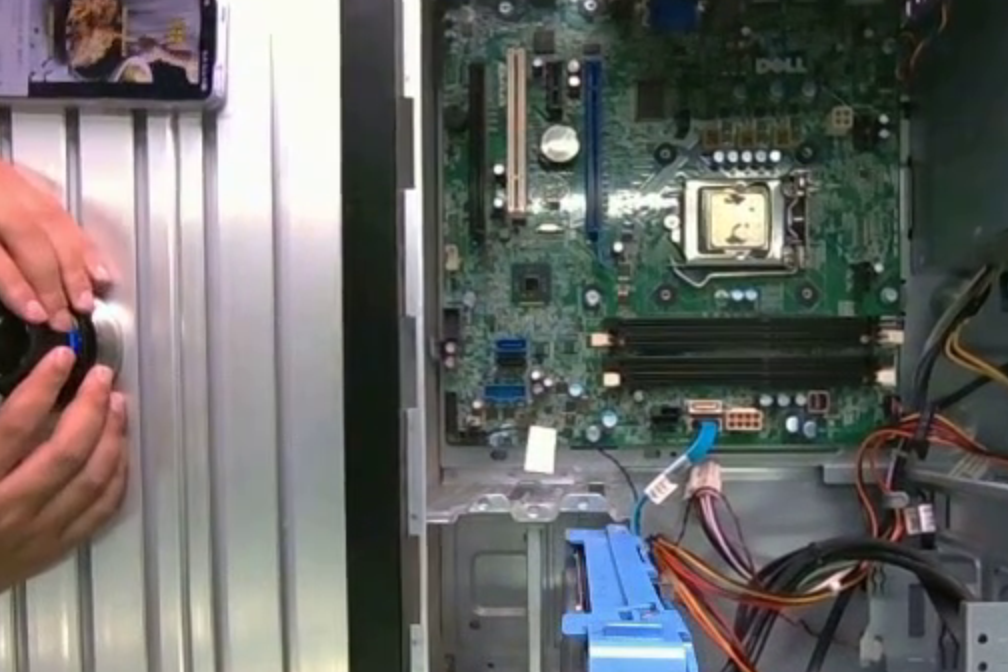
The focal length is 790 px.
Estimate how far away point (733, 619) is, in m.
0.40
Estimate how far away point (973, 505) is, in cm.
34.2
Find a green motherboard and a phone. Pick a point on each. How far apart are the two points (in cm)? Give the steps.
Green motherboard: at (671, 257), depth ≈ 41.9 cm
Phone: at (53, 33), depth ≈ 43.6 cm
Difference in the image plane ≈ 36.5 cm
Depth difference = 43.6 - 41.9 = 1.7 cm
Distance = sqrt(difference in the image plane^2 + depth difference^2) = sqrt(36.5^2 + 1.7^2) = 36.5 cm
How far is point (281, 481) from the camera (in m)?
0.45
